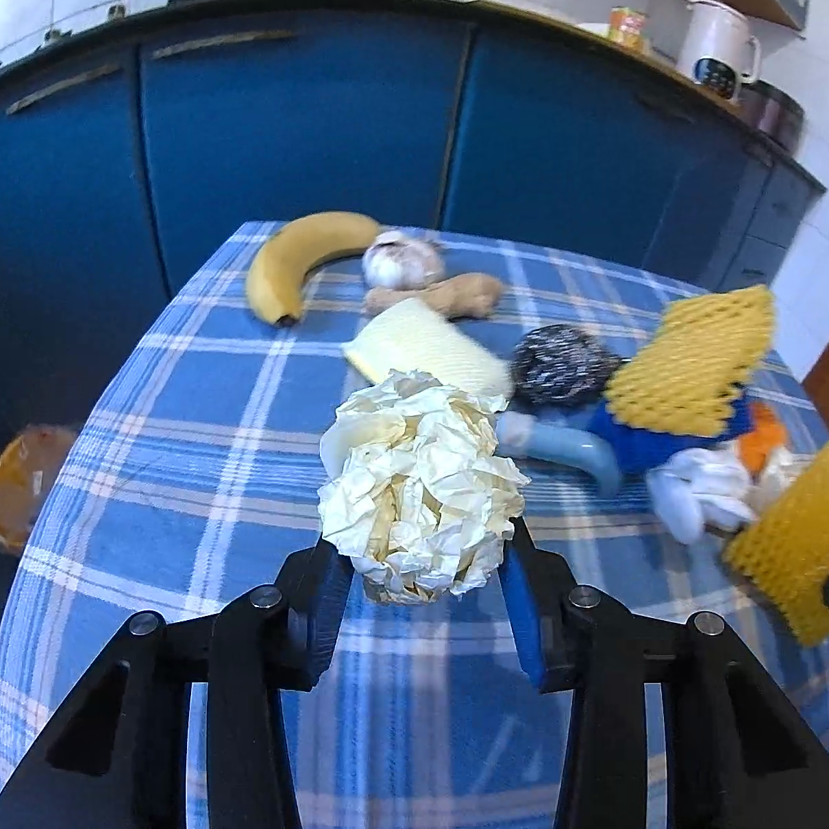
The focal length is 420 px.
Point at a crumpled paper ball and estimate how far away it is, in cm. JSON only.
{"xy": [420, 486], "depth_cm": 9.4}
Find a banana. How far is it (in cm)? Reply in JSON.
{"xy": [294, 259], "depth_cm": 25.9}
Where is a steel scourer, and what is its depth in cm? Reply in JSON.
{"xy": [563, 364], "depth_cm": 20.0}
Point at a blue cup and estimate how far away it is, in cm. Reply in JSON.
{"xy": [618, 441], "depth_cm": 17.7}
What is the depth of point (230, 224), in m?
0.440
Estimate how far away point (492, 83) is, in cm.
41.3
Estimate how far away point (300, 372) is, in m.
0.220
